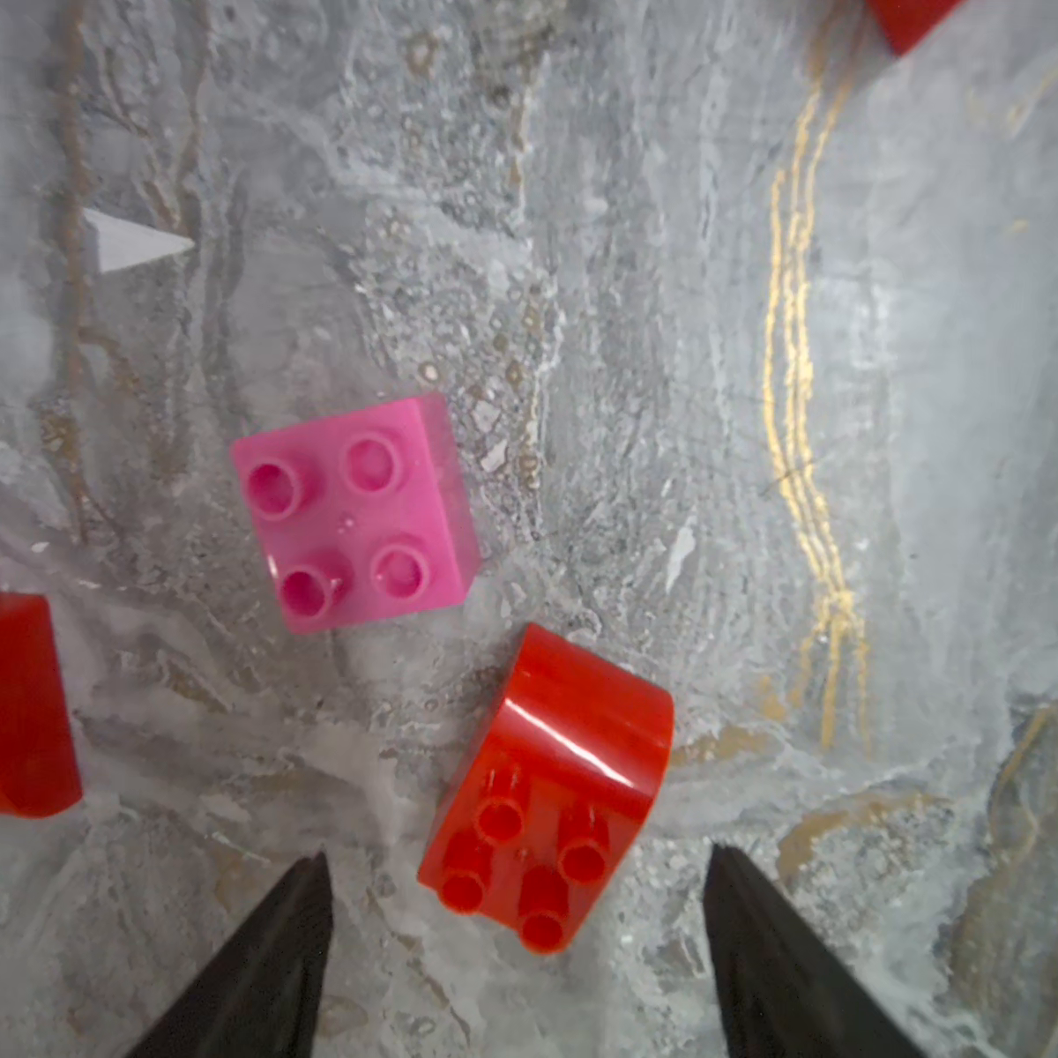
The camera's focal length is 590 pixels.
how wide would u say the red lego brick near (555, 791) is -> around 0.030 m
How much distance lies between the red lego brick near (555, 791) and the pink brick near (354, 497), point to point? -> around 0.056 m
Checking: how far is the pink brick near (354, 497) from my camera right now? -> around 0.092 m
what length is the red lego brick near (555, 791) -> around 0.049 m
How far is the red lego brick near (555, 791) from me, looking through this camera? -> around 0.099 m
